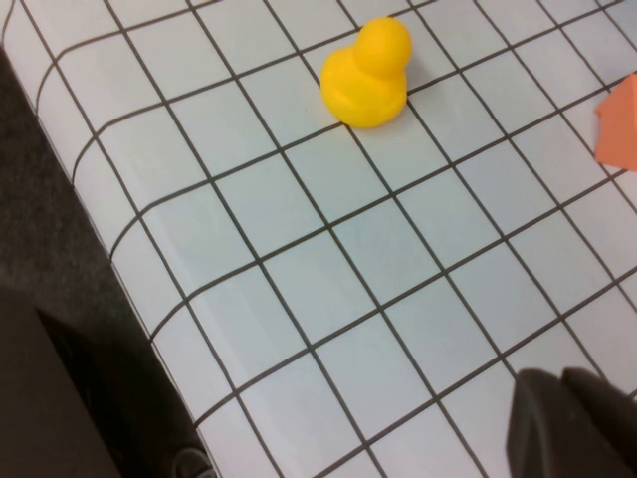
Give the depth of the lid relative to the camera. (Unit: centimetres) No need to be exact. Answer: I don't see any lid in this image.
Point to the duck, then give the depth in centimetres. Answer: (x=367, y=75), 31 cm
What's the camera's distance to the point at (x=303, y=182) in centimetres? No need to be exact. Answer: about 30 cm
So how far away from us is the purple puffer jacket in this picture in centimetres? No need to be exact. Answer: I don't see the purple puffer jacket anywhere in the frame.
